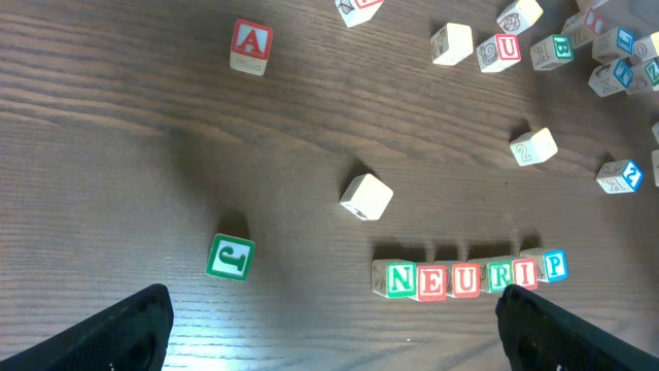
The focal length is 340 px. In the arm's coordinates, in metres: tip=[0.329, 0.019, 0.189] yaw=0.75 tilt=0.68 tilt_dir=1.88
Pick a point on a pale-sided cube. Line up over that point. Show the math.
Pale-sided cube: at (451, 41)
Where the gripper would land: (253, 258)
Offset right in the picture ≈ 0.181 m
Offset up in the picture ≈ 0.212 m
Picture right, in the arm's axes = (cos(yaw), sin(yaw)) = (cos(0.75), sin(0.75)) = (0.732, 0.682)
Picture up, in the arm's axes = (-sin(yaw), cos(yaw)) = (-0.682, 0.732)
Move = offset right × picture right + offset up × picture up = 0.181 × (0.732, 0.682) + 0.212 × (-0.682, 0.732) = (-0.012, 0.279) m
New position = tip + move = (0.329, 0.019) + (-0.012, 0.279) = (0.317, 0.298) m
Distance to move = √((-0.012)² + 0.279²) = 0.279 m
Lined up already (within 0.02 m)? 0.279 ≥ 0.02, so no
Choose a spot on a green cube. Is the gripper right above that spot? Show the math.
Green cube: at (232, 251)
Where the gripper would land: (253, 258)
Offset right in the picture ≈ -0.019 m
Offset up in the picture ≈ 0.007 m
Picture right, in the arm's axes = (cos(yaw), sin(yaw)) = (cos(0.75), sin(0.75)) = (0.732, 0.682)
Picture up, in the arm's axes = (-sin(yaw), cos(yaw)) = (-0.682, 0.732)
Move = offset right × picture right + offset up × picture up = -0.019 × (0.732, 0.682) + 0.007 × (-0.682, 0.732) = (-0.019, -0.008) m
New position = tip + move = (0.329, 0.019) + (-0.019, -0.008) = (0.310, 0.011) m
Distance to move = √((-0.019)² + (-0.008)²) = 0.021 m
Lined up (within 0.02 m)? 0.021 ≥ 0.02, so no
